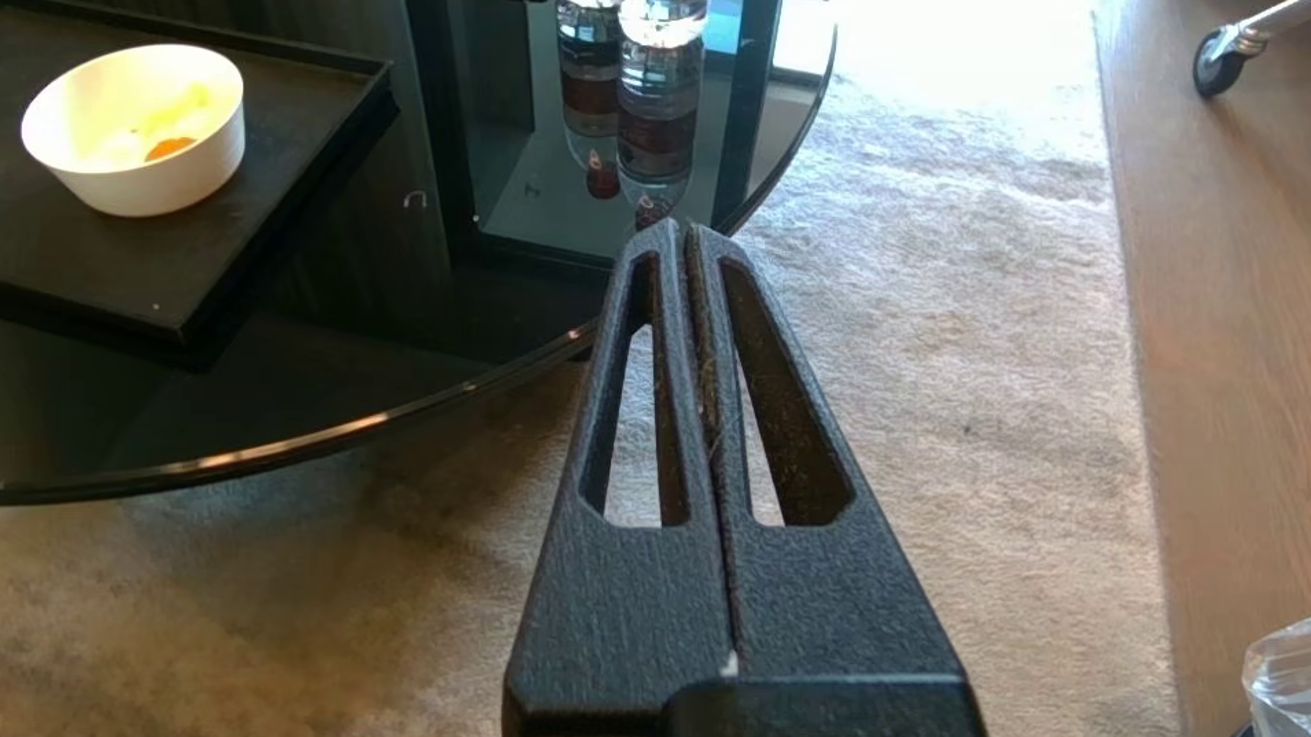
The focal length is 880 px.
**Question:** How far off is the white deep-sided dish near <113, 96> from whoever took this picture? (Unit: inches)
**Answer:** 20.7 in

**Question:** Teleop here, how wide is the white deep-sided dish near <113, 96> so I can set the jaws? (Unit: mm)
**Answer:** 119 mm

